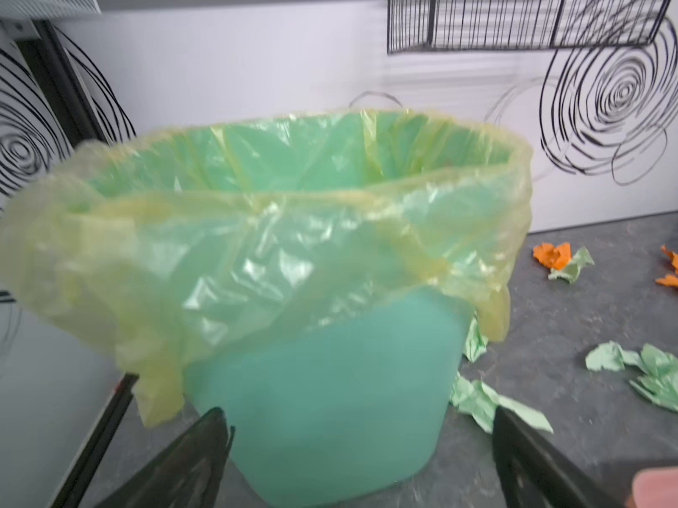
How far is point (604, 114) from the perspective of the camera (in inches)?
20.26

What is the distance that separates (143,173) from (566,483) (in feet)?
0.782

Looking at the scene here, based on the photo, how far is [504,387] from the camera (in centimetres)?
30.7

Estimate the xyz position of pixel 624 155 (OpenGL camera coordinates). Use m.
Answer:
(0.605, 0.195, -0.556)

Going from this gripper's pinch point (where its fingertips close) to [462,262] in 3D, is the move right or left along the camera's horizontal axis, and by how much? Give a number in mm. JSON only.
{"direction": "right", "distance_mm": 46}

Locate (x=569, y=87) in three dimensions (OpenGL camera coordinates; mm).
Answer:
(420, 283, -487)

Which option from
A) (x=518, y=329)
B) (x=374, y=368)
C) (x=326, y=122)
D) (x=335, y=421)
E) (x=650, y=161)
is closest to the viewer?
(x=374, y=368)

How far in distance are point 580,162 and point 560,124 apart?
10.1 centimetres

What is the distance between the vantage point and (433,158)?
0.696 feet

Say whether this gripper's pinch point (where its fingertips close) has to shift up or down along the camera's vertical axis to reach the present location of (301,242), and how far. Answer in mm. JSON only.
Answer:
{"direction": "up", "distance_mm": 56}

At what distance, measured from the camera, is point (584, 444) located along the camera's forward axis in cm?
25.2

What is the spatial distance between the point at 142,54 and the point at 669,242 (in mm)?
944

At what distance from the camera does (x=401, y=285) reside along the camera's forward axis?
0.107 metres

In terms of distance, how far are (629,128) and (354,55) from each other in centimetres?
57.2

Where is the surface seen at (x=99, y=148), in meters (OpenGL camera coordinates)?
(-0.131, 0.054, -0.168)

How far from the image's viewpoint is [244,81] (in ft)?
1.450

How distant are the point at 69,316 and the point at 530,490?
144 millimetres

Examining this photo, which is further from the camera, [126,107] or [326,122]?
[126,107]

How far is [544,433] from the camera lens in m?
0.265

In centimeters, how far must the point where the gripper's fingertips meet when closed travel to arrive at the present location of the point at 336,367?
4.7

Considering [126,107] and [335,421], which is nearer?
[335,421]

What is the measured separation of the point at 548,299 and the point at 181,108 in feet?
2.041

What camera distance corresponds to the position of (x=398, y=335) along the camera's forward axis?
5.35 inches

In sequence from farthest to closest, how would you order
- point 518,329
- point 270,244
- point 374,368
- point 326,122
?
point 518,329 > point 326,122 > point 374,368 > point 270,244

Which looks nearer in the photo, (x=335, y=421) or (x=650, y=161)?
(x=335, y=421)

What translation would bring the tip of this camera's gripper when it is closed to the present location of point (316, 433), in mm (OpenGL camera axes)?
(-19, -49, -79)

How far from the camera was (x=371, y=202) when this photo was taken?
92mm
